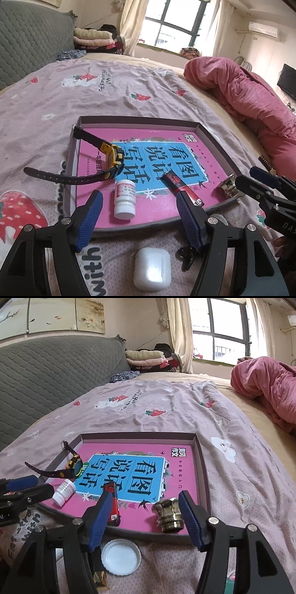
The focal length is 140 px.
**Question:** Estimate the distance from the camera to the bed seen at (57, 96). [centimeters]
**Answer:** around 35.1 centimeters

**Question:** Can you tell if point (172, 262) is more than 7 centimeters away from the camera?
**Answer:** yes

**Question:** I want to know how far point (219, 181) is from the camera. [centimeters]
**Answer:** around 24.6 centimeters

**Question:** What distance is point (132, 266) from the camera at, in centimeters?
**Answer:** around 11.9 centimeters

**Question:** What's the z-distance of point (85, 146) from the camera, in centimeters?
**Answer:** around 23.6 centimeters

